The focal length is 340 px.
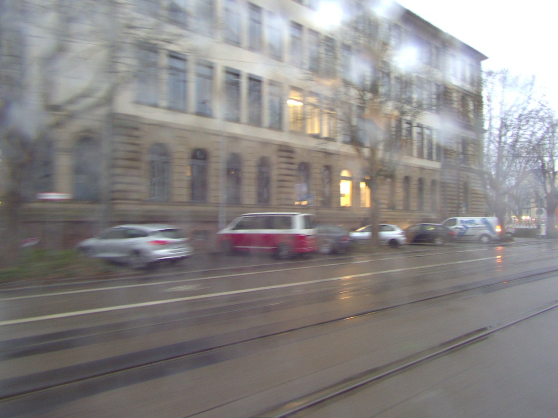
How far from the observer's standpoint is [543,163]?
36.9 m

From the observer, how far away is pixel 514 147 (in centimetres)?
2954

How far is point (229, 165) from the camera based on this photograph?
20.6m

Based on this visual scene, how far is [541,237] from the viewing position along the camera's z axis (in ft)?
110

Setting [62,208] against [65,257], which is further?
[62,208]

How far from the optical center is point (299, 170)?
2064 centimetres

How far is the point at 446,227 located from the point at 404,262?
12397 millimetres

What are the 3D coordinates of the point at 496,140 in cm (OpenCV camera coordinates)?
(1787, -541, 2916)

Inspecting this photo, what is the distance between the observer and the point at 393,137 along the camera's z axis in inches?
743

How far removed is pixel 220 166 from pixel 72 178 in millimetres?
7427

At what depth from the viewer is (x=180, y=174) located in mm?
18343

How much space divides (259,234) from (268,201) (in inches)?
267

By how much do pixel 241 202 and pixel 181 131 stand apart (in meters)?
5.25

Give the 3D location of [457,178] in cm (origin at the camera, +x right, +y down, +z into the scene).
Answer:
(1818, -299, 3602)

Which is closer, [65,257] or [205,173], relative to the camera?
[65,257]

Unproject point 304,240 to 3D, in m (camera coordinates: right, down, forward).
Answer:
(1.11, 1.31, 14.84)

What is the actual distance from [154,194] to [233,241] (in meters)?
6.35

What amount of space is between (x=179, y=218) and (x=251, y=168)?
558 cm

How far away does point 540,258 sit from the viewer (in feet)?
44.1

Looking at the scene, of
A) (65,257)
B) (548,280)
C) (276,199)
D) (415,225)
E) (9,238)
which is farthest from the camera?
(415,225)

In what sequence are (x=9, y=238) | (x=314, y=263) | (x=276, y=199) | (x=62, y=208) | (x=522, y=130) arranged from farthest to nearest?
(x=522, y=130) > (x=276, y=199) > (x=62, y=208) > (x=314, y=263) > (x=9, y=238)

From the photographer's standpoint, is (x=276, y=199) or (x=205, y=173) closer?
(x=205, y=173)

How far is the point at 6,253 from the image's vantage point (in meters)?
9.14
